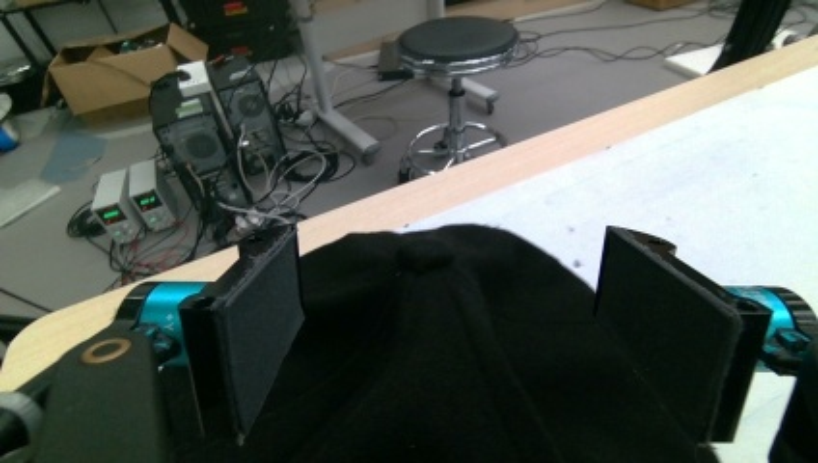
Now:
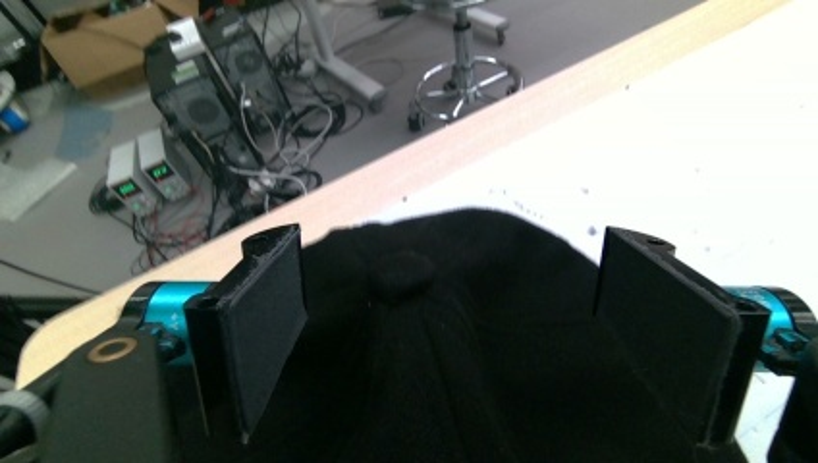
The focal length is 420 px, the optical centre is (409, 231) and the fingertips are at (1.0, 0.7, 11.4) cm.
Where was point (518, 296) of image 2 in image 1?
[514, 296]
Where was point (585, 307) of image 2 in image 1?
[583, 310]
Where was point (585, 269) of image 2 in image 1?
[576, 281]
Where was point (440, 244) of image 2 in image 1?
[452, 241]
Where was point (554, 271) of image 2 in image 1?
[550, 279]
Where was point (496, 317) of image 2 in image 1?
[495, 312]
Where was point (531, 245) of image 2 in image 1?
[528, 258]
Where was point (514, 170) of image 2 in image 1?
[506, 209]
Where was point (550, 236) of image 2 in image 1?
[544, 254]
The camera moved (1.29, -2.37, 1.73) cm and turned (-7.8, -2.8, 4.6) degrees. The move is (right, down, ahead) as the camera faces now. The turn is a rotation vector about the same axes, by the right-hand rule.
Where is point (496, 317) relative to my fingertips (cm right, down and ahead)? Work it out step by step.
Same point in image 1: (495, 312)
Lens distortion: small
Without the rotation = (495, 312) rotated by (7.8, 2.8, -4.6) degrees = (519, 247)
Shift in y = 247 - 317 = -70 px
Pixels from centre = 247 - 231 = 16 px
Depth = (focal length · move down - pixels from centre · move ahead) / shift = (420 · (-2.37) - 16 · 1.73) / (-70) = (-995.4 - 27.68) / (-70) = -1023.08 / (-70) = 14.6 cm
Right of the camera = (x - centre x) · depth / focal length = (496 - 409) · 14.6 / 420 = 3.0 cm
Down from the camera = (y - centre y) · depth / focal length = (317 - 231) · 14.6 / 420 = 3.0 cm
Offset = (right, down, depth) - fingertips = (3.0, 3.0, 14.6) - (1.0, 0.7, 11.4) = (2.0, 2.3, 3.2) cm
Between the fingers? no
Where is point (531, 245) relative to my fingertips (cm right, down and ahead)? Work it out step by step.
Same point in image 1: (528, 258)
Lens distortion: small
Without the rotation = (528, 258) rotated by (7.8, 2.8, -4.6) degrees = (550, 190)
Shift in y = 190 - 245 = -55 px
Pixels from centre = 190 - 231 = -41 px
Depth = (focal length · move down - pixels from centre · move ahead) / shift = (420 · (-2.37) - (-41) · 1.73) / (-55) = (-995.4 - (-70.93)) / (-55) = -924.47 / (-55) = 16.8 cm
Right of the camera = (x - centre x) · depth / focal length = (531 - 409) · 16.8 / 420 = 4.9 cm
Down from the camera = (y - centre y) · depth / focal length = (245 - 231) · 16.8 / 420 = 0.6 cm
Offset = (right, down, depth) - fingertips = (4.9, 0.6, 16.8) - (1.0, 0.7, 11.4) = (3.9, -0.1, 5.4) cm
Between the fingers? no
